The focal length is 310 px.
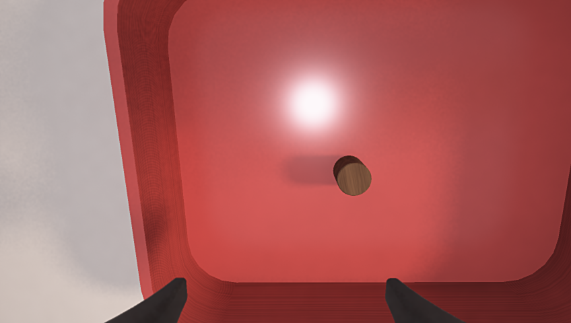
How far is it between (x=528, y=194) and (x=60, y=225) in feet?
1.158

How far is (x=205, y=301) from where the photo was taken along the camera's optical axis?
0.220 metres

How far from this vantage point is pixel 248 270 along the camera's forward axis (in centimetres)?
24.5

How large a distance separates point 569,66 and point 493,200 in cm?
9.9

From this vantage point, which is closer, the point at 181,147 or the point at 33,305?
the point at 181,147

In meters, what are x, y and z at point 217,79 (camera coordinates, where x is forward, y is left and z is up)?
(0.215, 0.047, 0.057)

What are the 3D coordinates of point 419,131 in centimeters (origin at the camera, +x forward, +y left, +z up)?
(21.7, -9.3, 2.1)

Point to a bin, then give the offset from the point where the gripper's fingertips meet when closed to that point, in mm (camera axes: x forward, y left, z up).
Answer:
[319,95], offset (90, -23, 96)

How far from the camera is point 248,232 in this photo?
239mm

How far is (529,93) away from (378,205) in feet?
0.408

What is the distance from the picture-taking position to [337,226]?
23.5 centimetres

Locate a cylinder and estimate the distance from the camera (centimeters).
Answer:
[351,175], 20.0 centimeters

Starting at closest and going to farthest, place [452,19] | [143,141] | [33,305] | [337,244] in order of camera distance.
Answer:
[143,141] → [452,19] → [337,244] → [33,305]

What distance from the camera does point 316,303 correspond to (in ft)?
0.723

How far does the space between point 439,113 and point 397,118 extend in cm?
2.8

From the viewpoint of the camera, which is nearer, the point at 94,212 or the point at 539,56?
the point at 539,56

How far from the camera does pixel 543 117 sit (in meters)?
0.211

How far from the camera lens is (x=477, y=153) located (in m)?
0.219

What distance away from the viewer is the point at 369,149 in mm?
221
